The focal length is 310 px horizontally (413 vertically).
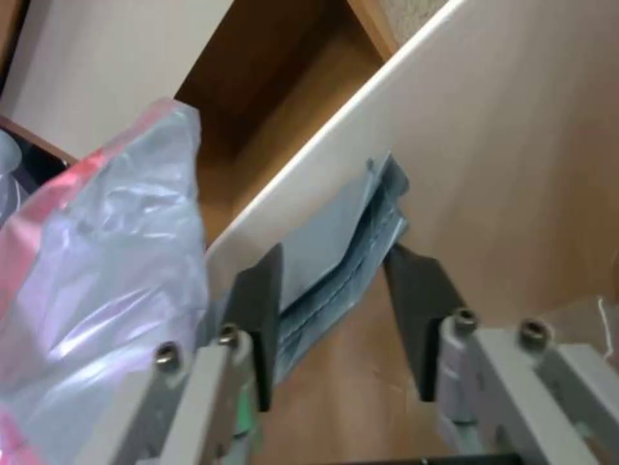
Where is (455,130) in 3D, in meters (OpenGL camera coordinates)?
(0.086, 0.045, -0.185)

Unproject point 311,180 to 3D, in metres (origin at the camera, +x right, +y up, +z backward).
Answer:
(0.001, 0.024, -0.192)

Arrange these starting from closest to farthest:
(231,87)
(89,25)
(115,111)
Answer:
(89,25)
(115,111)
(231,87)

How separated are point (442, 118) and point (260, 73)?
63.1cm

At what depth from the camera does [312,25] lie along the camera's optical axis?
66.1cm

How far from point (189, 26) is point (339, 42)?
1.004 feet

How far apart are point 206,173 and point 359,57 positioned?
34.3 cm

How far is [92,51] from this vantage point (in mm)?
350

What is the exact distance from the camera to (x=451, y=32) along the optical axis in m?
0.155

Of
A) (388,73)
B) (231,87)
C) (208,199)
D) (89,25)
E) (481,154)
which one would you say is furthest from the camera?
(231,87)

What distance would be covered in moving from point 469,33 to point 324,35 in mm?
515

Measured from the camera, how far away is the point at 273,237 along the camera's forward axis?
21.0cm

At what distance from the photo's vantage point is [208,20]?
13.85 inches

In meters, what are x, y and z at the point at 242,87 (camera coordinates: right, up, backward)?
(-0.163, 0.260, -0.749)

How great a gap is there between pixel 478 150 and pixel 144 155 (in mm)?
197

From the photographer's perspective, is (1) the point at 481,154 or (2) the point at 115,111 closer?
(1) the point at 481,154

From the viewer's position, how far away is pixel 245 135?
71.4 centimetres

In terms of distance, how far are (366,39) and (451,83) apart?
1.303 feet

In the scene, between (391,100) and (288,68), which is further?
(288,68)

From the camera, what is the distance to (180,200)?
0.539ft

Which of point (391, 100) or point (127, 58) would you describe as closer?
point (391, 100)

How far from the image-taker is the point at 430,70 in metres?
0.164

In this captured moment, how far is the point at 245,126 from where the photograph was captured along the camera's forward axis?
73.5cm
